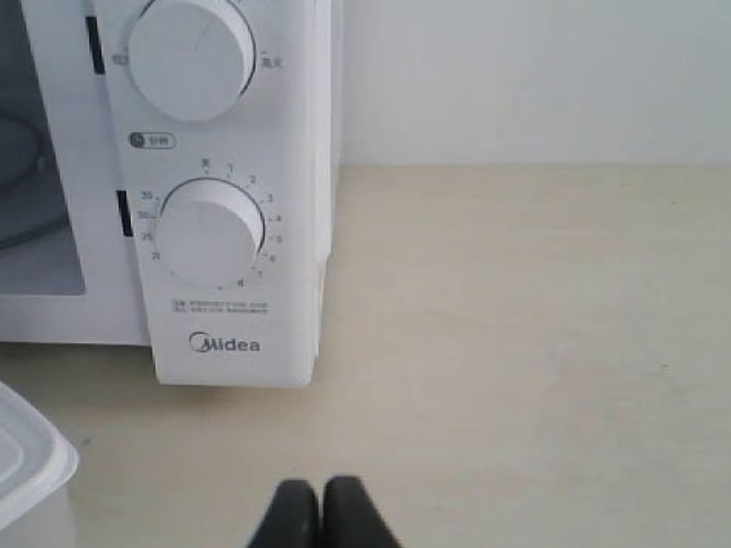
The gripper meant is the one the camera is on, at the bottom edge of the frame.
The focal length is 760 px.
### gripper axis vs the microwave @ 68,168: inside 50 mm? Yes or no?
No.

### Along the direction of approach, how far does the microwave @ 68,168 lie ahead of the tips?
0.263 m.

